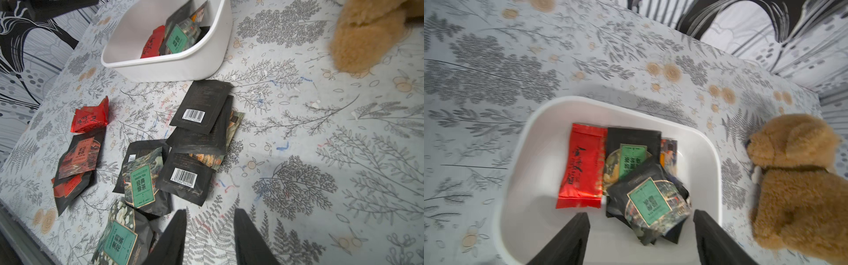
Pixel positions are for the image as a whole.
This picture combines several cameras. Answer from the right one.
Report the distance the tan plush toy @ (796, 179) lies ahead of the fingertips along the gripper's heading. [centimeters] About 13 cm.
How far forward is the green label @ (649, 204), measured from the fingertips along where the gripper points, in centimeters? Approximately 7 cm.
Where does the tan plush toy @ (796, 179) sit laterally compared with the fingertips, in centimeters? 27 cm right.
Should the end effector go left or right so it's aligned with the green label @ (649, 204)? Should be right.
